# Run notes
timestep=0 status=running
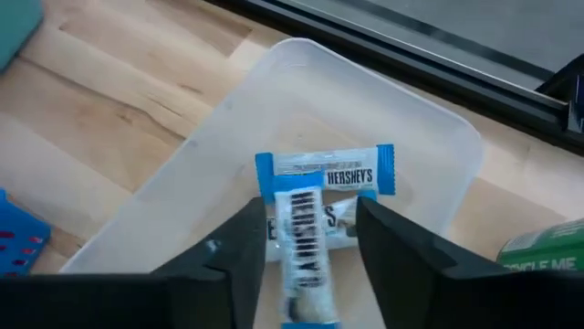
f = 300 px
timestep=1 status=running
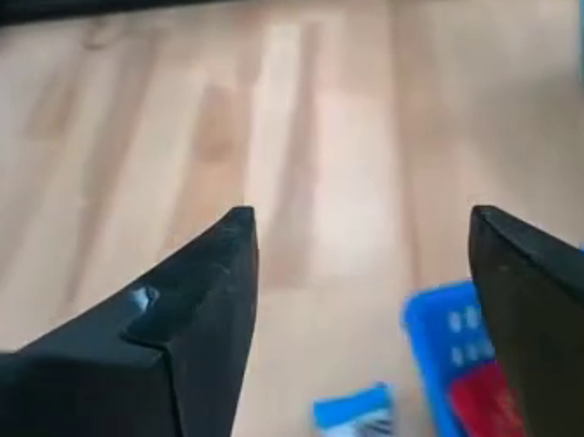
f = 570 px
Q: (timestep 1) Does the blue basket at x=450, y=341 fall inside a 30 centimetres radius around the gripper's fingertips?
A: Yes.
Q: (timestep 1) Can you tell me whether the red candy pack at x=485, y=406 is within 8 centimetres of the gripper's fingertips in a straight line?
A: No.
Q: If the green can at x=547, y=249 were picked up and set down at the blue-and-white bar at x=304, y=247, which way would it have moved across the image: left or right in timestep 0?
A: Left.
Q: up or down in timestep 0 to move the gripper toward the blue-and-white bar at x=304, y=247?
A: Down.
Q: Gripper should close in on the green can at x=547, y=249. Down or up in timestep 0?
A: Down.
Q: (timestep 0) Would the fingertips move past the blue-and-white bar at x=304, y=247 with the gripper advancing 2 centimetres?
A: No.
